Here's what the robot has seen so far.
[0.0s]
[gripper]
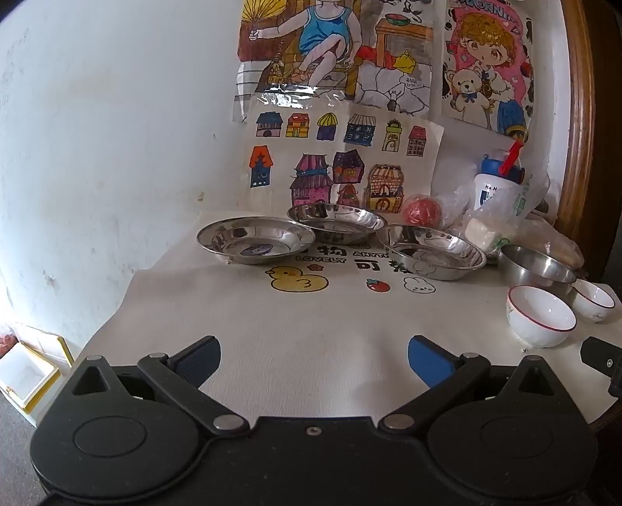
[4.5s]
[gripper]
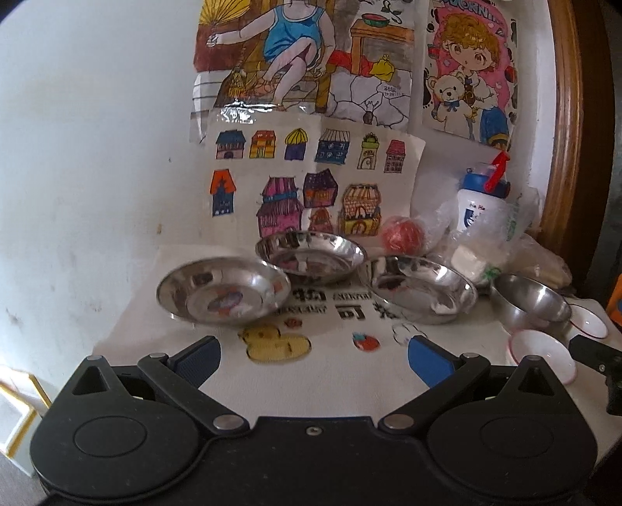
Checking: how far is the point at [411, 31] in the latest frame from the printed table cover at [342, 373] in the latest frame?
Approximately 0.580 metres
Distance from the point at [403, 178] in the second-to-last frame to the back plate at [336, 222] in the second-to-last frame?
Approximately 0.190 metres
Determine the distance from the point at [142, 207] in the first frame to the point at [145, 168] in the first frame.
Approximately 0.084 metres
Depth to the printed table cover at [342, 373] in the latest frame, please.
Approximately 0.255 metres
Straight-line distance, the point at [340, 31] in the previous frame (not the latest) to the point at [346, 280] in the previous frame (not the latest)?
Approximately 0.473 metres
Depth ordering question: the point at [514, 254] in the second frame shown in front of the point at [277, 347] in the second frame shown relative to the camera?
No
